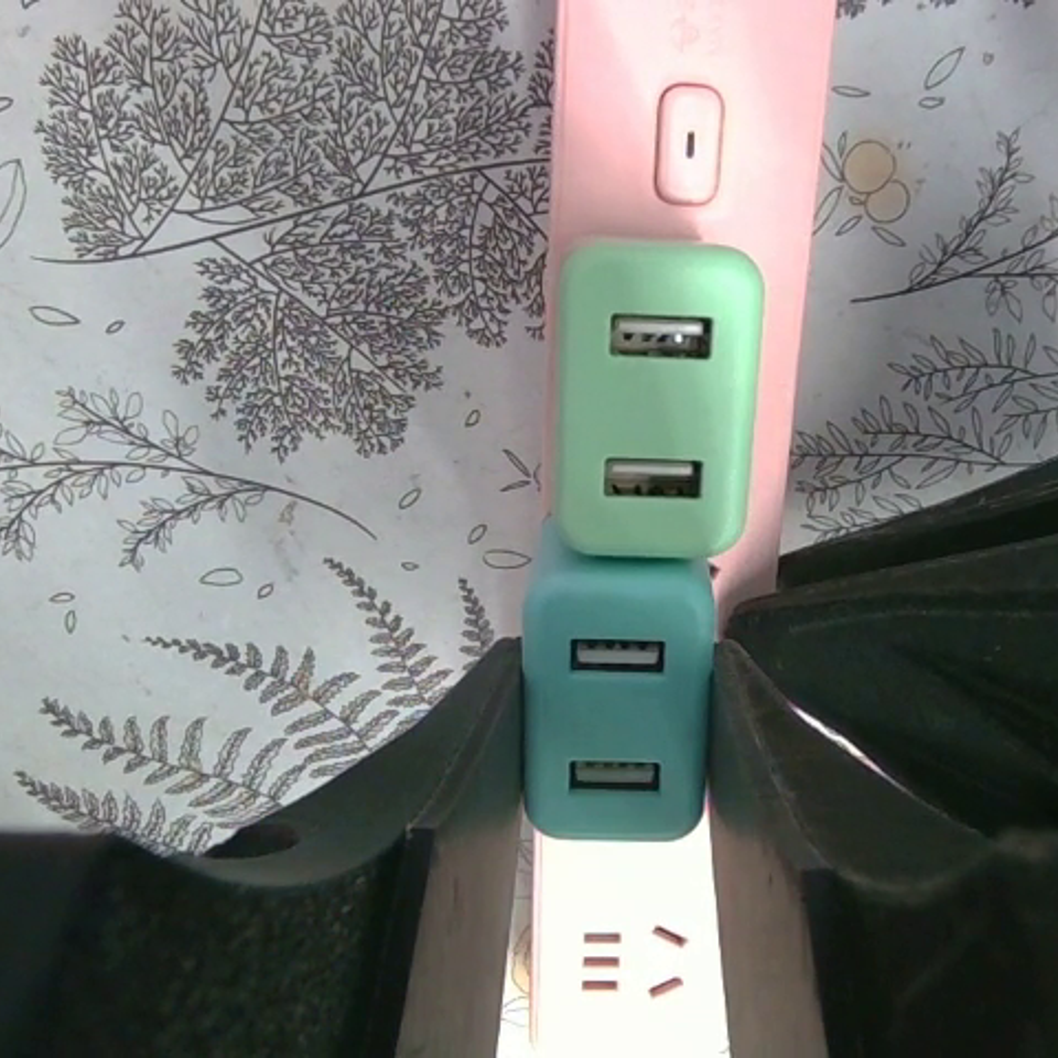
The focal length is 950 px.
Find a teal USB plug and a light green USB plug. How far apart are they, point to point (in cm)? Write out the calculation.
Teal USB plug: pixel (618, 706), depth ≈ 12.9 cm
Light green USB plug: pixel (655, 397), depth ≈ 11.8 cm
Gap in the image plane ≈ 4.1 cm
Depth gap = 12.9 − 11.8 = 1.1 cm
Straight-line distance = √(gap in the image plane² + depth gap²) = √(4.1² + 1.1²) = 4.2 cm
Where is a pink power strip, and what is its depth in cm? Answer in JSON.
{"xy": [693, 89], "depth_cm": 14.6}
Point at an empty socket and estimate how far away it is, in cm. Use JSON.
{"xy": [622, 966], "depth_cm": 20.2}
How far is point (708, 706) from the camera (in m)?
0.13
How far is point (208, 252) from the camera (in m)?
0.18
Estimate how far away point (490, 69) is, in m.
0.17
